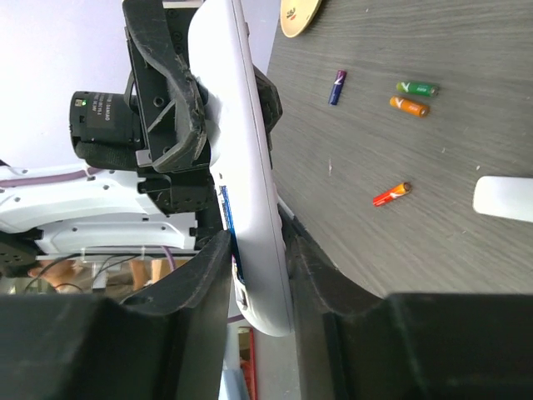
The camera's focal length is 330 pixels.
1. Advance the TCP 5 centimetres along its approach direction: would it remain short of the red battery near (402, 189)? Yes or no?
yes
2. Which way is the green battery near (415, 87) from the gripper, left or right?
right
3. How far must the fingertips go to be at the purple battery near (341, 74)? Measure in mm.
317 millimetres
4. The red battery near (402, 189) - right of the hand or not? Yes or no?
yes
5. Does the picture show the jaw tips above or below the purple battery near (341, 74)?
below
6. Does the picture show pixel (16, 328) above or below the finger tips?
below
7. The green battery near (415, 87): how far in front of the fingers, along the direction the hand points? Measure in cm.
17.9 centimetres
